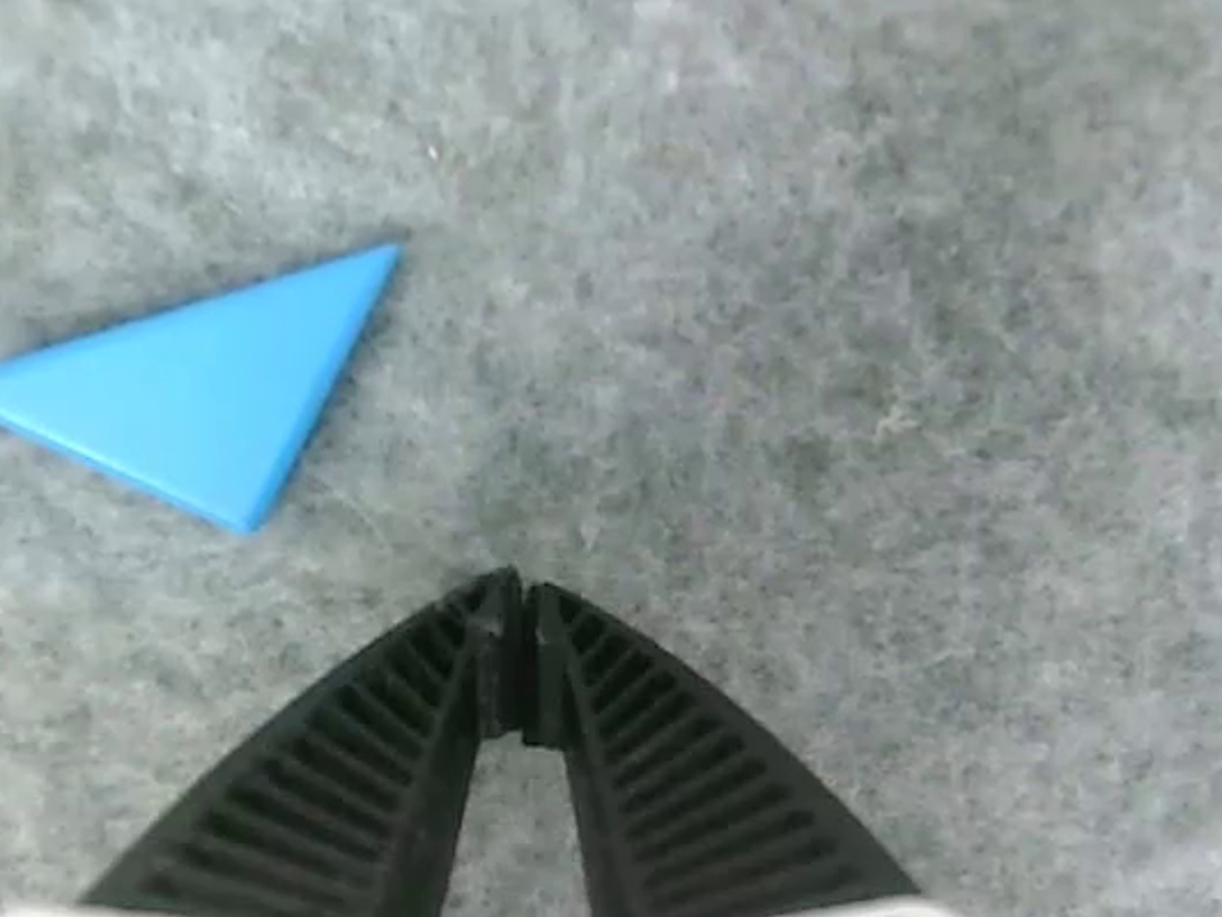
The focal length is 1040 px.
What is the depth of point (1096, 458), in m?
0.126
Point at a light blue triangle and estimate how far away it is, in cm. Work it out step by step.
Pixel: (191, 405)
Opposite edges: (164, 312), (231, 529)
Span in the image = √((231 − 164)² + (529 − 312)²) = 227 px
Real span ≈ 2.3 cm
Distance from the camera = focal length × real span / span in the image = 1040 × 2.3 / 227 = 10.5 cm
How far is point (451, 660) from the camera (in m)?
0.107
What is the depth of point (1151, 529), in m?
0.128
